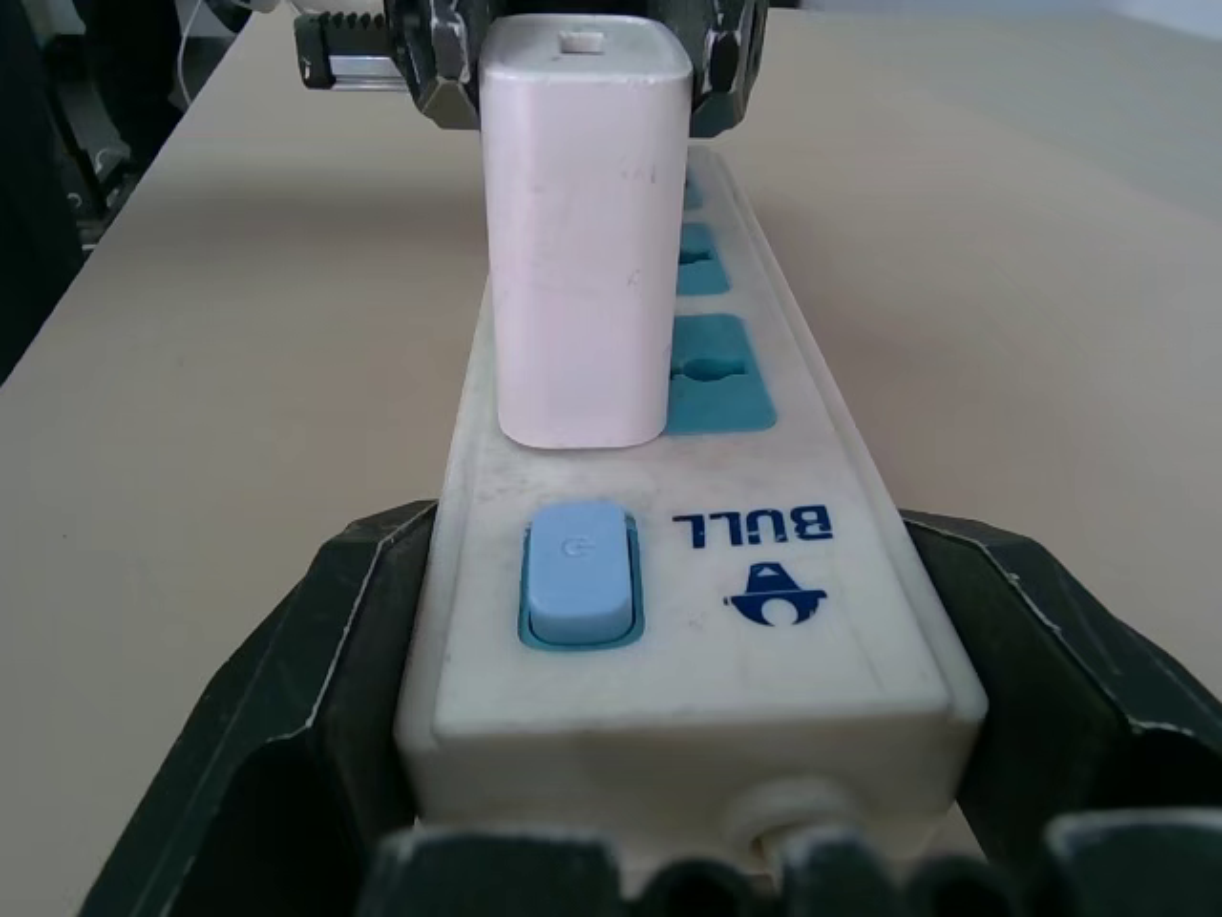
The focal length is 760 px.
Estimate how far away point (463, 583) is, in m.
0.08
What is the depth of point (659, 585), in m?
0.08
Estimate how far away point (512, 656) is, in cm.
7.2
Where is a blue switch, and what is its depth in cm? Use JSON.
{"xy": [575, 570], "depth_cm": 7.7}
